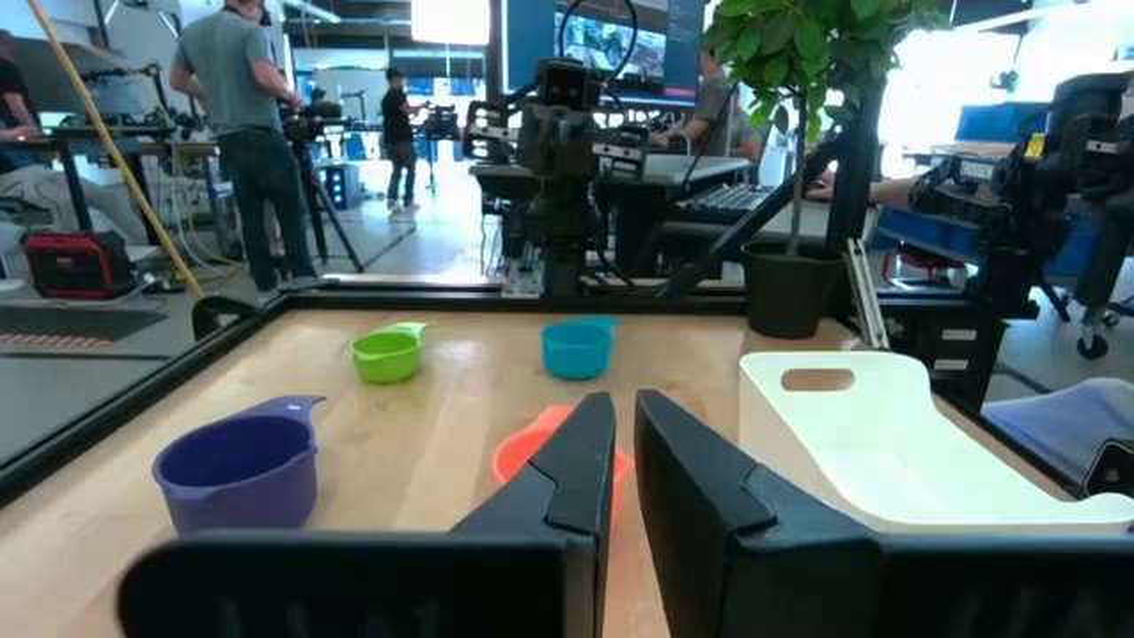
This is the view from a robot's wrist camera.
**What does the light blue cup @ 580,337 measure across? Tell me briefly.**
The width of the light blue cup @ 580,337 is 0.066 m.

